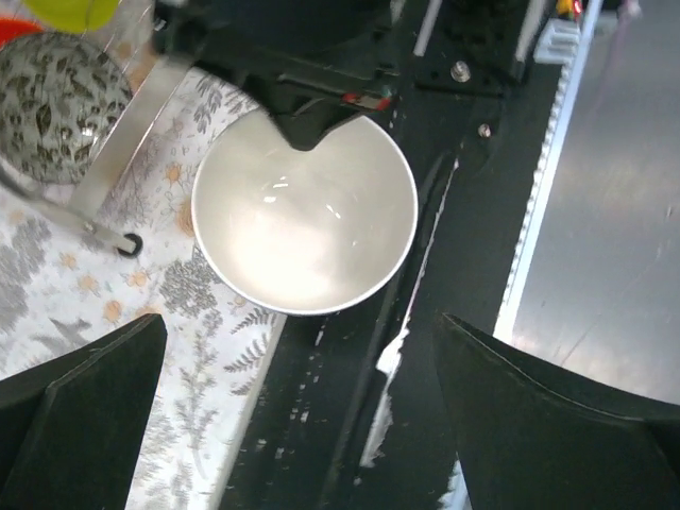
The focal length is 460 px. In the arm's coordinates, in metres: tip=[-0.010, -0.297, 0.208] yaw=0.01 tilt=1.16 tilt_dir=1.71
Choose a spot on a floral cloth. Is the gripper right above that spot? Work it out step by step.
Floral cloth: at (18, 291)
Spot straight below the gripper: (377, 356)
Offset right in the picture ≈ -0.354 m
Offset up in the picture ≈ 0.068 m
Picture right, in the arm's axes = (cos(yaw), sin(yaw)) = (cos(0.01), sin(0.01)) = (1.000, 0.010)
Picture up, in the arm's axes = (-sin(yaw), cos(yaw)) = (-0.010, 1.000)
Move = offset right × picture right + offset up × picture up = -0.354 × (1.000, 0.010) + 0.068 × (-0.010, 1.000) = (-0.355, 0.064) m
New position = tip + move = (-0.010, -0.297) + (-0.355, 0.064) = (-0.365, -0.233) m
Distance to move = √((-0.355)² + 0.064²) = 0.361 m
Lined up (within 0.02 m)? 0.361 ≥ 0.02, so no
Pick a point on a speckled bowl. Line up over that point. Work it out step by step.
Speckled bowl: at (55, 95)
Spot straight below the gripper: (377, 356)
Offset right in the picture ≈ -0.263 m
Offset up in the picture ≈ 0.222 m
Picture right, in the arm's axes = (cos(yaw), sin(yaw)) = (cos(0.01), sin(0.01)) = (1.000, 0.010)
Picture up, in the arm's axes = (-sin(yaw), cos(yaw)) = (-0.010, 1.000)
Move = offset right × picture right + offset up × picture up = -0.263 × (1.000, 0.010) + 0.222 × (-0.010, 1.000) = (-0.265, 0.219) m
New position = tip + move = (-0.010, -0.297) + (-0.265, 0.219) = (-0.275, -0.078) m
Distance to move = √((-0.265)² + 0.219²) = 0.344 m
Lined up already (within 0.02 m)? 0.344 ≥ 0.02, so no
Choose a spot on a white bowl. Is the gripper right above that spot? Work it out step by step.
White bowl: at (306, 215)
Spot straight below the gripper: (377, 356)
Offset right in the picture ≈ -0.030 m
Offset up in the picture ≈ 0.081 m
Picture right, in the arm's axes = (cos(yaw), sin(yaw)) = (cos(0.01), sin(0.01)) = (1.000, 0.010)
Picture up, in the arm's axes = (-sin(yaw), cos(yaw)) = (-0.010, 1.000)
Move = offset right × picture right + offset up × picture up = -0.030 × (1.000, 0.010) + 0.081 × (-0.010, 1.000) = (-0.031, 0.081) m
New position = tip + move = (-0.010, -0.297) + (-0.031, 0.081) = (-0.041, -0.216) m
Distance to move = √((-0.031)² + 0.081²) = 0.087 m
Lined up (within 0.02 m)? 0.087 ≥ 0.02, so no
